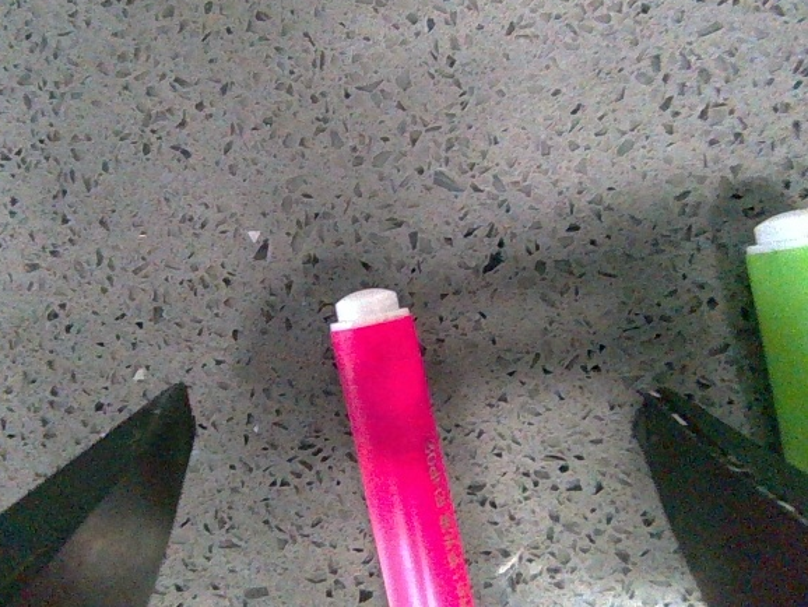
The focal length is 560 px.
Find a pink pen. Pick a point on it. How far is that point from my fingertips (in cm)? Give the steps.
Where the fingertips would meet: at (404, 403), depth ~ 10.0 cm
Pink pen: at (399, 453), depth ~ 10.3 cm
Forward = object depth - fingertip depth = 10.3 - 10.0 = 0.3 cm
Right of the fingertips ~ -0.1 cm
Down from the fingertips ~ 1.0 cm
Distance = sqrt(forward**2 + right**2 + down**2) = sqrt(0.3**2 + (-0.1)**2 + 1.0**2) = 1.0 cm
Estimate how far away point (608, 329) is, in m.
0.11
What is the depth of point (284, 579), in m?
0.12
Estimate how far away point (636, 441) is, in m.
0.10
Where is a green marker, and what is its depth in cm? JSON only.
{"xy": [787, 341], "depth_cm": 9.3}
